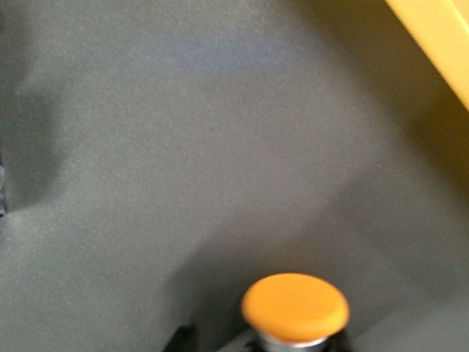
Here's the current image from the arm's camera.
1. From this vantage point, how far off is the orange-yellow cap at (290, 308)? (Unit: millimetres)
133 millimetres.
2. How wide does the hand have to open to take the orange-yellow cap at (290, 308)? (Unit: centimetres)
4.0 centimetres.
